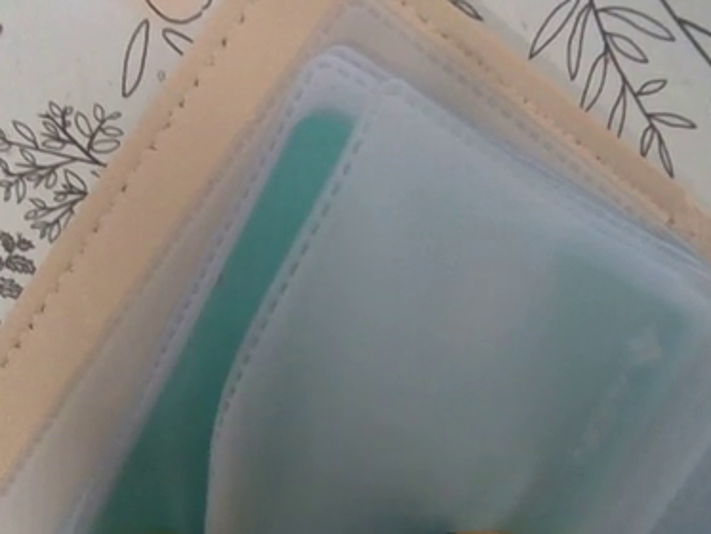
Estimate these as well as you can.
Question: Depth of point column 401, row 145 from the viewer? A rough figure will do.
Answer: Roughly 4 inches from the viewpoint.

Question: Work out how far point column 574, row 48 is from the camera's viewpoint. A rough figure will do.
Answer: Around 4 inches.

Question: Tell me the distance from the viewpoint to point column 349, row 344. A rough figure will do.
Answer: 4 inches.

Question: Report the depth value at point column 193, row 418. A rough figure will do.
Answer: 4 inches or so.

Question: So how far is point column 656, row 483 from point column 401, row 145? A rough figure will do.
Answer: About 2 inches, straight-line.

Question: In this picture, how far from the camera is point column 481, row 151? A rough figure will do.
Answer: Roughly 4 inches.

